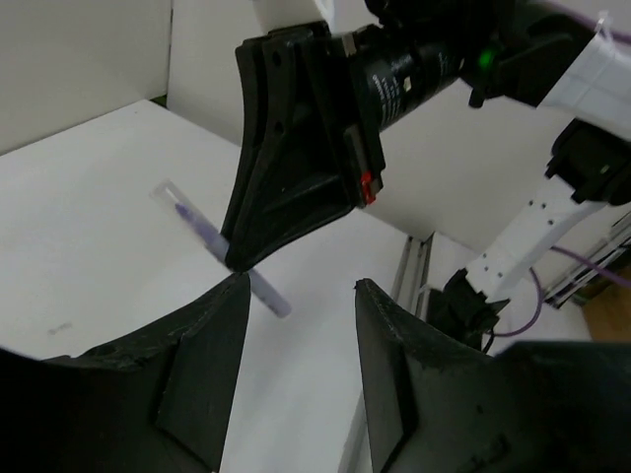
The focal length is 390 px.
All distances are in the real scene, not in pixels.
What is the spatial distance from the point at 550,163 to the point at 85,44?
0.772 m

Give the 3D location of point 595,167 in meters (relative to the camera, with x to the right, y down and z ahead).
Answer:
(0.302, -0.079, 0.414)

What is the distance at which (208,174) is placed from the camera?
791mm

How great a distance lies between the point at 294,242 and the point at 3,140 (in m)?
0.517

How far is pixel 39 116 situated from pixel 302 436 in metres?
0.686

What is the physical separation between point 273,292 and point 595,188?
1.254ft

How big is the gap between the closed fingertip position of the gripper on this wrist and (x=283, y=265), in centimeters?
53.3

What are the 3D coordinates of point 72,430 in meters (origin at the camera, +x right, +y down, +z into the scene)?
(-0.031, 0.024, 0.049)

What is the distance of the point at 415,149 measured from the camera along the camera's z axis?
81.7cm

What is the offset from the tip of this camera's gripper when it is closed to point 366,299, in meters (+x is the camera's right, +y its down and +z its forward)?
(0.021, 0.001, -0.033)

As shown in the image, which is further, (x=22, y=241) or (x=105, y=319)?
(x=22, y=241)

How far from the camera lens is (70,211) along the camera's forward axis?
1.994 feet

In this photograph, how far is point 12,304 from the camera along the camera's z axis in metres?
0.476

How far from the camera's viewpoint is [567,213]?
44.8 centimetres

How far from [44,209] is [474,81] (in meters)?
0.628

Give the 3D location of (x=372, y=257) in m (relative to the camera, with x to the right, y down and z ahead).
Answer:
(0.113, 0.035, 0.777)

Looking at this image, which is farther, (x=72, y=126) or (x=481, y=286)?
(x=72, y=126)

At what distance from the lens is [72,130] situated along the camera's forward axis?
0.748 metres

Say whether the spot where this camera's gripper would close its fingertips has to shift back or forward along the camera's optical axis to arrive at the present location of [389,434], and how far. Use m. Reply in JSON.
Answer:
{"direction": "back", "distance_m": 0.072}

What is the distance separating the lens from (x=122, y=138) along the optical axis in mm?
784

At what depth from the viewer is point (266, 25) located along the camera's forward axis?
203 mm

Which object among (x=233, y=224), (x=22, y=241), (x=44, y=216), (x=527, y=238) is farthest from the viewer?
(x=44, y=216)

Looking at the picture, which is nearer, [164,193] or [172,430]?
[172,430]

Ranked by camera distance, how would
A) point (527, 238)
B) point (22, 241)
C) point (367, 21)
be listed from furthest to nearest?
point (367, 21), point (22, 241), point (527, 238)

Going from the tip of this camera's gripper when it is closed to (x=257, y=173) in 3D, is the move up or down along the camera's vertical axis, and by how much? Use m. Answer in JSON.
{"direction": "up", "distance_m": 0.052}

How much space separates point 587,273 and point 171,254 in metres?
0.817

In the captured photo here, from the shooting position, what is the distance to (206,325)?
94 mm
